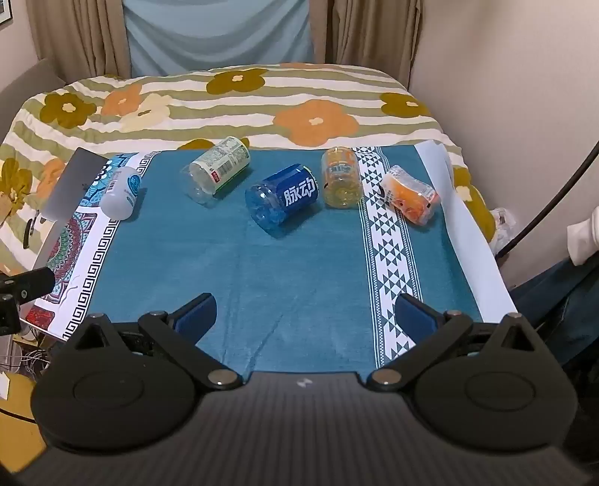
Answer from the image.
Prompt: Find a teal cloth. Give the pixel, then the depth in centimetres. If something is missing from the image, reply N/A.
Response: (300, 254), 36 cm

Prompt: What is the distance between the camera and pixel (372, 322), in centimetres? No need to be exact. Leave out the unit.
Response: 31

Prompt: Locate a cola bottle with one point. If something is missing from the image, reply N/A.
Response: N/A

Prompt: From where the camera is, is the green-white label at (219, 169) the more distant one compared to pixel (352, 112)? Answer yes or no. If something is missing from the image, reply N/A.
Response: no

